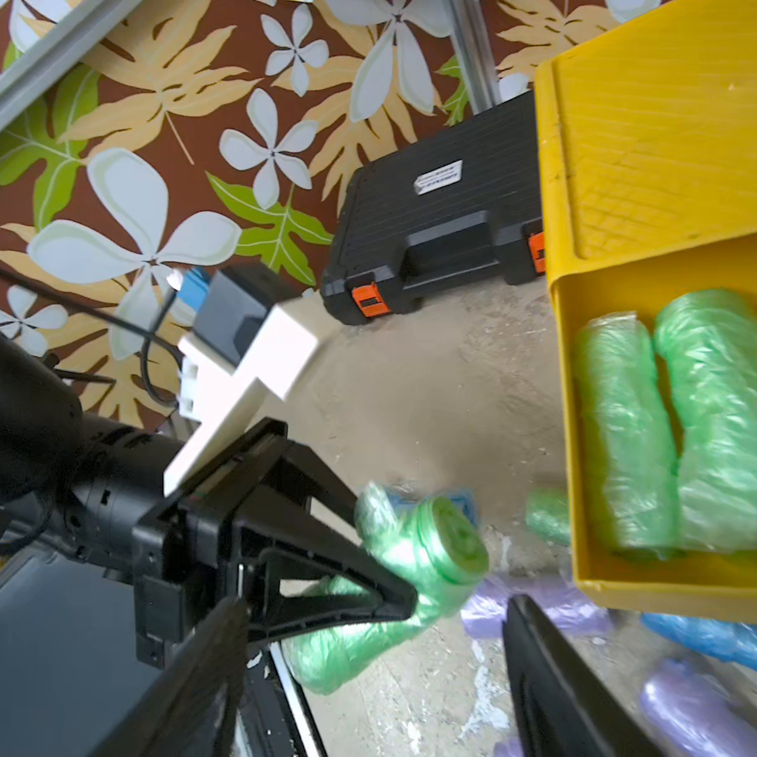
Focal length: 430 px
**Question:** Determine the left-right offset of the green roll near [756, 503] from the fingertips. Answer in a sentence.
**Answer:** Laterally, the green roll near [756, 503] lies away from the gripper tips by 5.4 inches to the right.

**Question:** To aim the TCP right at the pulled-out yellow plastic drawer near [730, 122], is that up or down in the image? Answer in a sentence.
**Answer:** From the wrist cam's viewpoint, getting the tool on the pulled-out yellow plastic drawer near [730, 122] means going up.

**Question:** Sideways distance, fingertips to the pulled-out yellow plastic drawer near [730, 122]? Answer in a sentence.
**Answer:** Seen from the wrist camera, the pulled-out yellow plastic drawer near [730, 122] is offset from the fingertips by 6.7 inches to the right.

